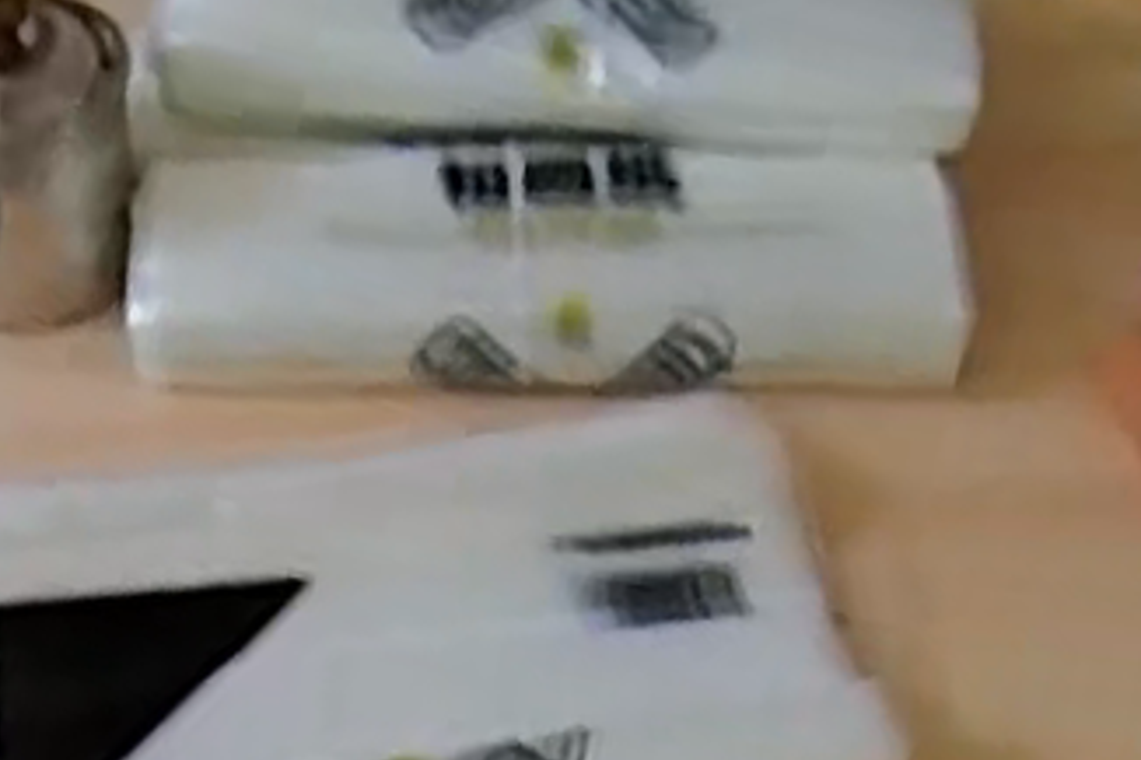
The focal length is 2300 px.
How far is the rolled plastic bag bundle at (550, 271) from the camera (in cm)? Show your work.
Edge pixels: (129, 266), (970, 271)
Physical size ≈ 30.6 cm
Size in the image = √((970 - 129)² + (271 - 266)²) = 841 px
Depth = focal length × physical size / size in the image = 2300 × 30.6 / 841 = 83.7 cm
